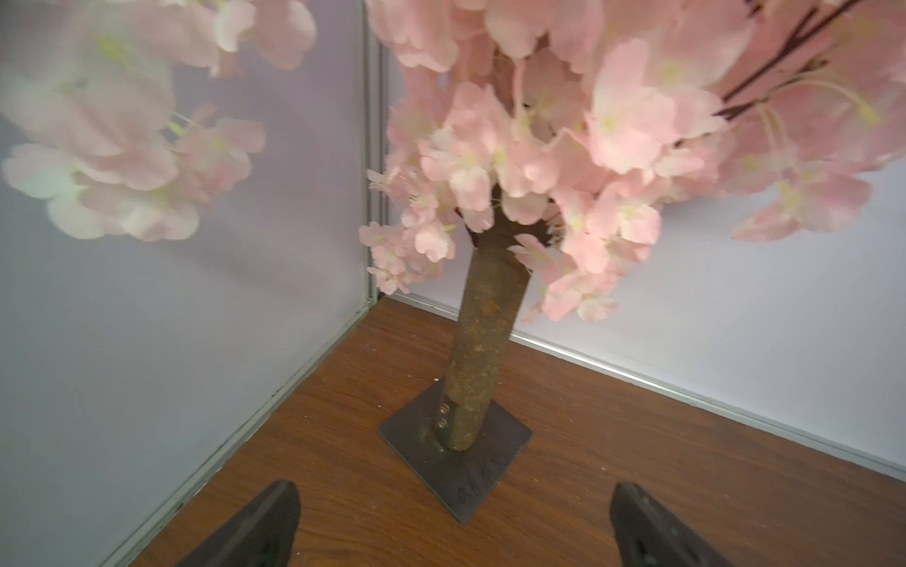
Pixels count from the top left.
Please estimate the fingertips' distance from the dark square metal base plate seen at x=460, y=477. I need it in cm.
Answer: Around 28.1 centimetres, I'd say.
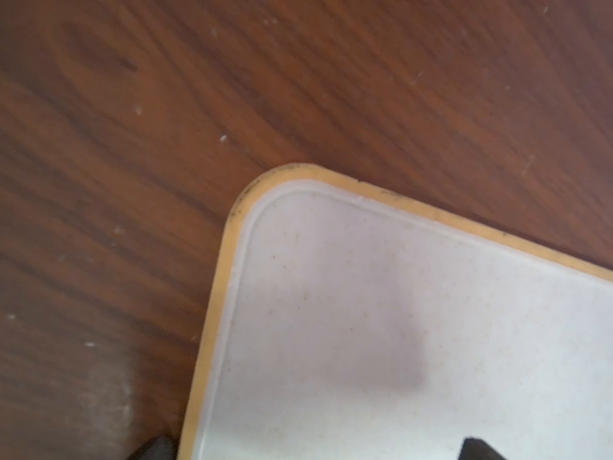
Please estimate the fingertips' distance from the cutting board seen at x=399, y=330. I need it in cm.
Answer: Around 4.7 centimetres, I'd say.
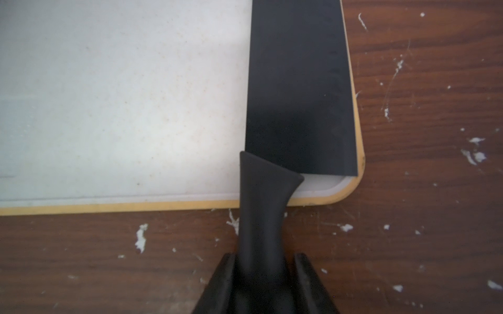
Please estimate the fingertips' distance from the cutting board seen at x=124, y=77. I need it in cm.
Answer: Around 14.3 centimetres, I'd say.
